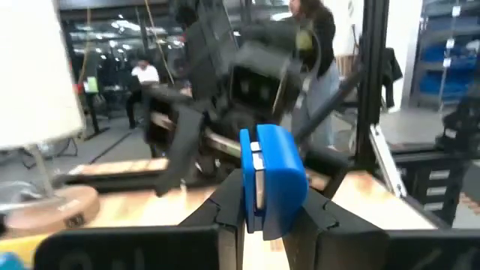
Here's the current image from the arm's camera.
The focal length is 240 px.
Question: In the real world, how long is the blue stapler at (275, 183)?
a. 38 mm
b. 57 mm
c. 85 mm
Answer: a

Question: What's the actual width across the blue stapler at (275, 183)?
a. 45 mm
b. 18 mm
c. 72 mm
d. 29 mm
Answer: b

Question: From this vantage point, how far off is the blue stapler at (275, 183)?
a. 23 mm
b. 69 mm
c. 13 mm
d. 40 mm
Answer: b

